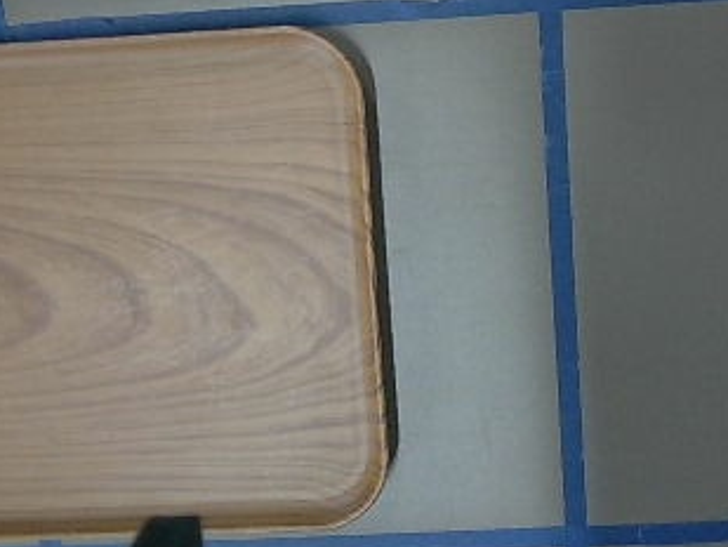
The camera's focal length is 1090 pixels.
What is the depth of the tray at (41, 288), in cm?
50.3
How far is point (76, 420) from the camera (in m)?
0.50
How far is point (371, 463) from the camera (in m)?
0.49
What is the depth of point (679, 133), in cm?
47.2
